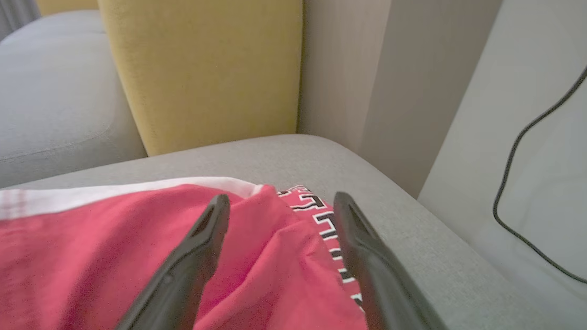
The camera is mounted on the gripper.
From where this photo was taken, how far away is the point at [433, 34]? Roughly is fine.
approximately 38 cm
The point at [21, 21] to the point at [362, 131], how far? Roughly is fine.
approximately 373 cm
For the point at [21, 21] and the point at [161, 58], whose distance to the camera is larger?
the point at [21, 21]
